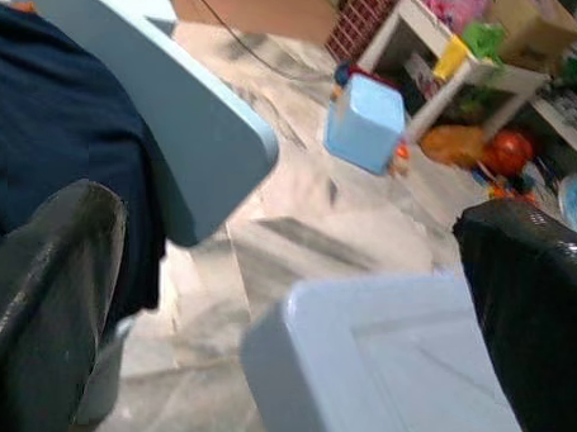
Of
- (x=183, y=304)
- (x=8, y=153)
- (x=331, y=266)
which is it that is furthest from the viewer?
(x=331, y=266)

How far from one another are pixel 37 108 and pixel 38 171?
0.257 feet

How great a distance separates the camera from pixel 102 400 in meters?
0.84

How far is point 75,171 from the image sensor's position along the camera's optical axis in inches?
16.28

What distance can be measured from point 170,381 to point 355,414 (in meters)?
0.82

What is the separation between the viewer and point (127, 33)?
20.14 inches

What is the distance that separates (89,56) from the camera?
51.0 cm

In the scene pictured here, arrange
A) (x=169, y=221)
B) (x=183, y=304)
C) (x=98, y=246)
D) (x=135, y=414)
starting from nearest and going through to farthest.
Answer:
(x=98, y=246)
(x=169, y=221)
(x=135, y=414)
(x=183, y=304)

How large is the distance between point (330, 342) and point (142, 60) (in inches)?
15.52

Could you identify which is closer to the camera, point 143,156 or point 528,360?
point 528,360

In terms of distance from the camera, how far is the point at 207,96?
0.50 m

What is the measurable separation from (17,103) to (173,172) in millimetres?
176

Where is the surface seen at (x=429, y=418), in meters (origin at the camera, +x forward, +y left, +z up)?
(0.230, -0.061, -0.088)

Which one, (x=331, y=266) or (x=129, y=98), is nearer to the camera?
(x=129, y=98)

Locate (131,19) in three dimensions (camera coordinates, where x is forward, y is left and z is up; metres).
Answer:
(0.511, 0.163, 0.204)

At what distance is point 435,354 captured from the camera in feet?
0.84

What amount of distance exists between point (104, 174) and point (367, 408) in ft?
1.02

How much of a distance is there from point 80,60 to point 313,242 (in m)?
0.95

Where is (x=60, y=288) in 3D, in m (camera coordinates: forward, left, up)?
(0.066, 0.030, -0.010)

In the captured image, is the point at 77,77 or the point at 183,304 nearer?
the point at 77,77

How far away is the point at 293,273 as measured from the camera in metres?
1.28

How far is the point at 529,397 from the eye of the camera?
0.270 feet

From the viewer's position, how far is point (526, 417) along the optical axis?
83mm
